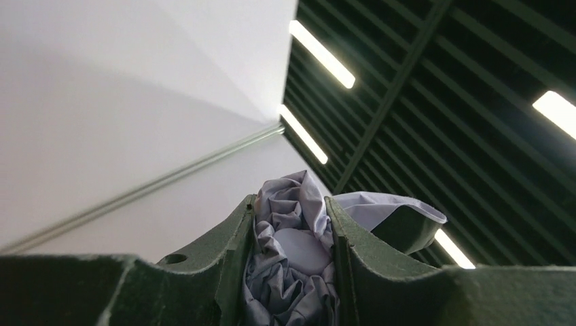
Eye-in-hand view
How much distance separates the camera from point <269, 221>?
roughly 0.4 feet
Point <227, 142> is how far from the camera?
roughly 3.2 feet
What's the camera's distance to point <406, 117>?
roughly 6.2 feet
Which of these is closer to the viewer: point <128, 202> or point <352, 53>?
point <128, 202>
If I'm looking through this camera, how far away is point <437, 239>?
roughly 7.0 feet
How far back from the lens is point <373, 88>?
roughly 6.5 feet
